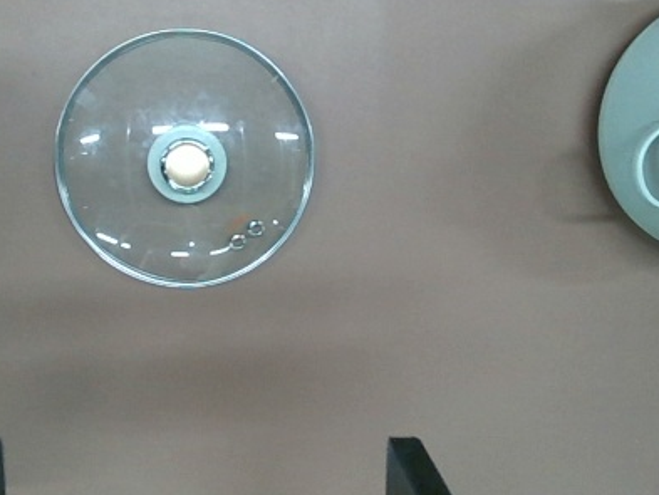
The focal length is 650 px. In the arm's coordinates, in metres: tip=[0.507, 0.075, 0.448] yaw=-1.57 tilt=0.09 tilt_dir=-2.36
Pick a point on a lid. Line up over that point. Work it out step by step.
Lid: at (186, 148)
Going straight down, the gripper lands at: (198, 201)
Gap right in the picture ≈ -0.009 m
Gap up in the picture ≈ 0.052 m
Picture right, in the arm's axes = (cos(yaw), sin(yaw)) = (cos(-1.57), sin(-1.57)) = (0.001, -1.000)
Picture up, in the arm's axes = (-sin(yaw), cos(yaw)) = (1.000, 0.001)
Move = gap right · picture right + gap up · picture up = -0.009 · (0.001, -1.000) + 0.052 · (1.000, 0.001) = (0.052, 0.009) m
Goal = tip + move = (0.507, 0.075) + (0.052, 0.009) = (0.559, 0.084) m
Length of the move = √(0.052² + 0.009²) = 0.053 m
Lined up to begin with (within 0.02 m)? 0.053 ≥ 0.02, so no
